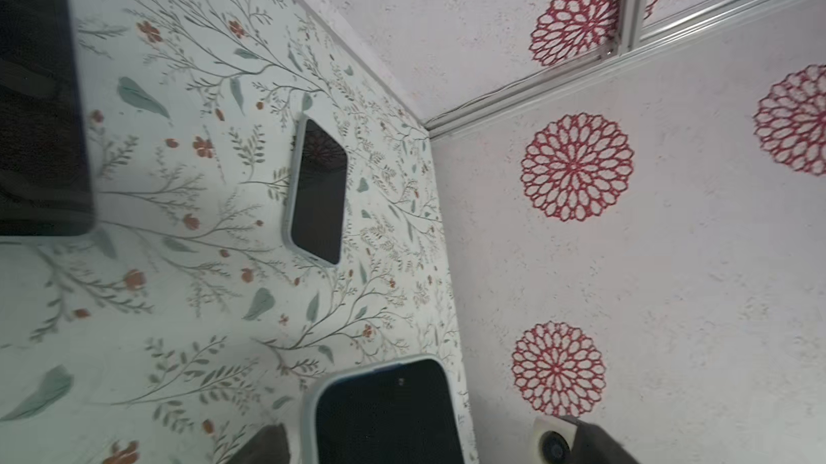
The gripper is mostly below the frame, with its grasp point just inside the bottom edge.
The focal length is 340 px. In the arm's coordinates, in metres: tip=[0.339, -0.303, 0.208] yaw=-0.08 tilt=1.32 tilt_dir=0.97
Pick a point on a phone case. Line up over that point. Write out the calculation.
Phone case: pixel (309, 432)
Going straight down, the gripper lands at: (67, 459)
Gap right in the image: about 0.008 m
Gap up in the image: about 0.007 m
Image right, in the arm's axes = (cos(yaw), sin(yaw)) = (cos(-0.08), sin(-0.08)) = (0.997, -0.080)
Image up, in the arm's axes = (-sin(yaw), cos(yaw)) = (0.080, 0.997)
Move = gap right * image right + gap up * image up = 0.008 * (0.997, -0.080) + 0.007 * (0.080, 0.997) = (0.009, 0.006) m
New position = tip + move = (0.339, -0.303) + (0.009, 0.006) = (0.348, -0.297) m
Distance to move = sqrt(0.009^2 + 0.006^2) = 0.011 m
Lined up before the move (within 0.02 m)? 0.011 < 0.02, so yes
